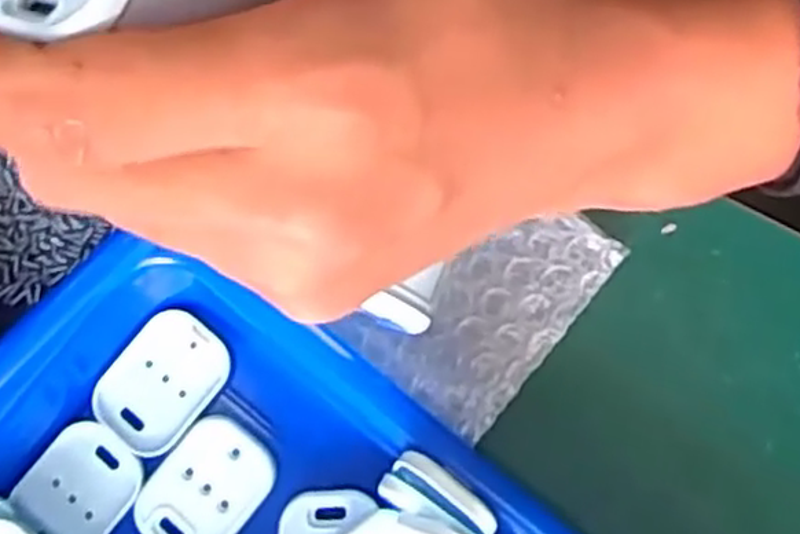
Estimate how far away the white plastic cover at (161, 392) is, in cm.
26.6
